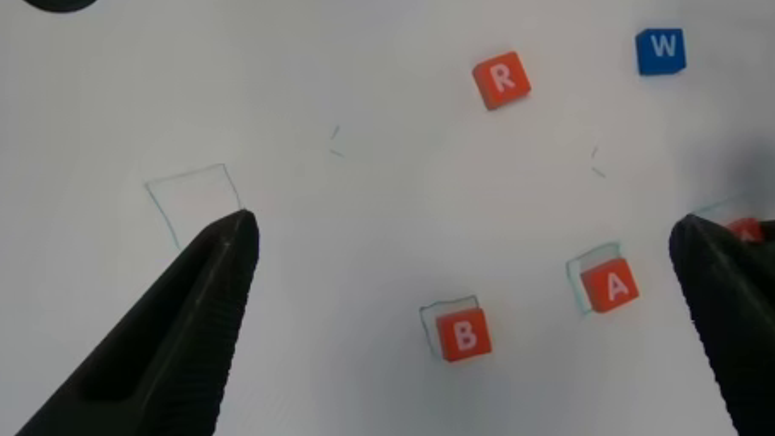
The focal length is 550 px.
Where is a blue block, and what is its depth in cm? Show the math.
Location: (663, 50)
Edges: (636, 51), (685, 51)
Span in pixels = 685 - 636 = 49 px
Physical span ≈ 3.6 cm
Depth = focal length * physical span / span in pixels = 550 * 3.6 / 49 = 40.4 cm
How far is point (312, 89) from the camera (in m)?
0.361
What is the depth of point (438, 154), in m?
0.375
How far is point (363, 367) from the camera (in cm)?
35.9
